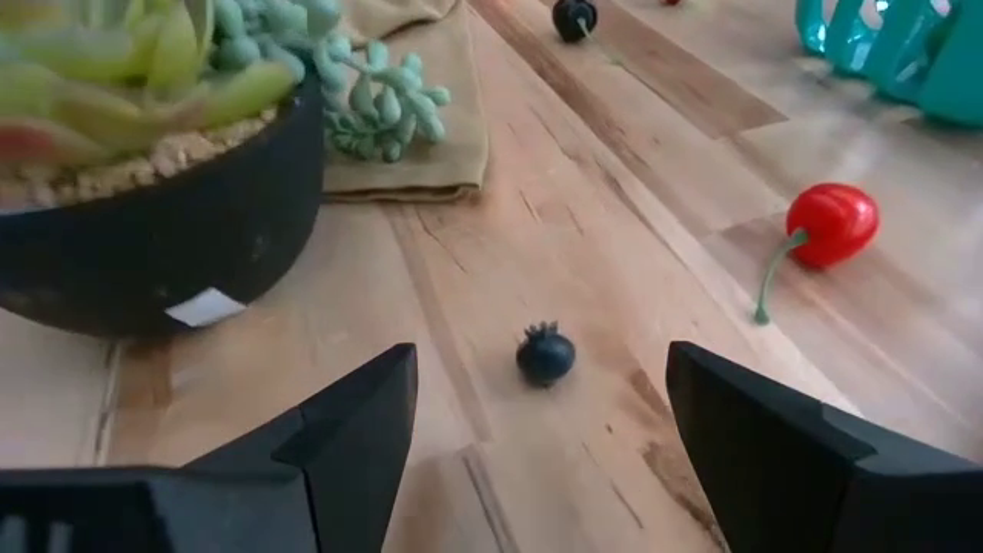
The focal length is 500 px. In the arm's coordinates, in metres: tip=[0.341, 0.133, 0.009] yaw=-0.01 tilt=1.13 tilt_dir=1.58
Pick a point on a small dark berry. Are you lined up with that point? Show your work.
Small dark berry: pixel (546, 354)
Where the gripper would land, going straight down: (546, 413)
Error right in the picture ≈ 0.000 m
Error up in the picture ≈ 0.011 m
Picture right, in the arm's axes = (cos(yaw), sin(yaw)) = (cos(-0.01), sin(-0.01)) = (1.000, -0.010)
Picture up, in the arm's axes = (-sin(yaw), cos(yaw)) = (0.010, 1.000)
Move = error right * picture right + error up * picture up = 0.000 * (1.000, -0.010) + 0.011 * (0.010, 1.000) = (0.000, 0.011) m
Target = tip + move = (0.341, 0.133) + (0.000, 0.011) = (0.341, 0.144) m
Distance to move = sqrt(0.000^2 + 0.011^2) = 0.011 m
Lined up (within 0.02 m)? 0.011 < 0.02, so yes
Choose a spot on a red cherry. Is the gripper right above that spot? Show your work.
Red cherry: pixel (830, 223)
Where the gripper would land, going straight down: (546, 413)
Error right in the picture ≈ 0.087 m
Error up in the picture ≈ 0.052 m
Picture right, in the arm's axes = (cos(yaw), sin(yaw)) = (cos(-0.01), sin(-0.01)) = (1.000, -0.010)
Picture up, in the arm's axes = (-sin(yaw), cos(yaw)) = (0.010, 1.000)
Move = error right * picture right + error up * picture up = 0.087 * (1.000, -0.010) + 0.052 * (0.010, 1.000) = (0.088, 0.051) m
Target = tip + move = (0.341, 0.133) + (0.088, 0.051) = (0.429, 0.184) m
Distance to move = sqrt(0.088^2 + 0.051^2) = 0.102 m
Lined up (within 0.02 m)? 0.102 >= 0.02, so no
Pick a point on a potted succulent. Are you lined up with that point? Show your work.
Potted succulent: pixel (155, 231)
Where the gripper would land, going straight down: (546, 413)
Error right in the picture ≈ -0.080 m
Error up in the picture ≈ 0.013 m
Picture right, in the arm's axes = (cos(yaw), sin(yaw)) = (cos(-0.01), sin(-0.01)) = (1.000, -0.010)
Picture up, in the arm's axes = (-sin(yaw), cos(yaw)) = (0.010, 1.000)
Move = error right * picture right + error up * picture up = -0.080 * (1.000, -0.010) + 0.013 * (0.010, 1.000) = (-0.080, 0.014) m
Target = tip + move = (0.341, 0.133) + (-0.080, 0.014) = (0.261, 0.147) m
Distance to move = sqrt((-0.080)^2 + 0.014^2) = 0.081 m
Lined up (within 0.02 m)? 0.081 >= 0.02, so no
